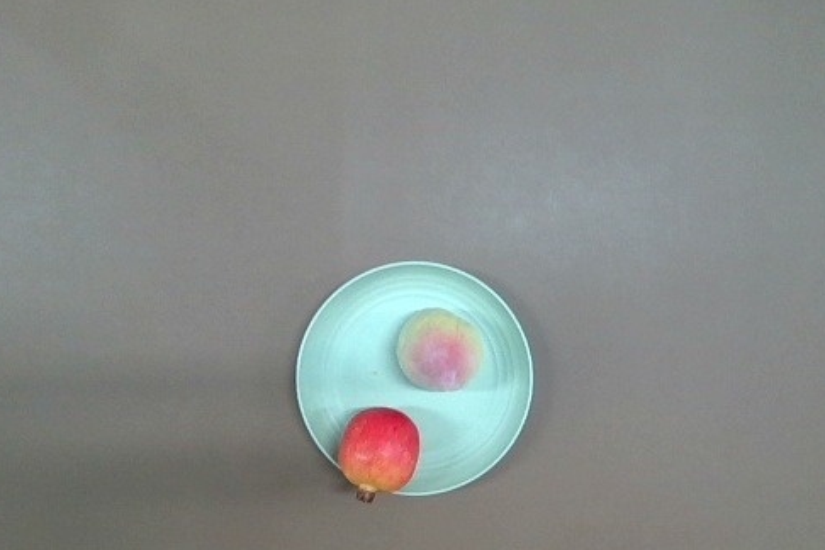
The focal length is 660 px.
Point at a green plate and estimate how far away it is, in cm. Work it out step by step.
Location: (347, 364)
Edges: (310, 326), (521, 424)
Size in the image = √((521 - 310)² + (424 - 326)²) = 233 px
Physical size ≈ 22.3 cm
Distance = focal length · physical size / size in the image = 660 · 22.3 / 233 = 63.2 cm
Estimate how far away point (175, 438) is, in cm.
65.6
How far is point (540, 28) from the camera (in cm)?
60.4
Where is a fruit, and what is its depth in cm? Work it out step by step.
Location: (381, 440)
Edges: (360, 411), (398, 487)
Size in the image = √((398 - 360)² + (487 - 411)²) = 85 px
Physical size ≈ 7.8 cm
Distance = focal length · physical size / size in the image = 660 · 7.8 / 85 = 60.6 cm
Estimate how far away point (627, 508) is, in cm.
67.2
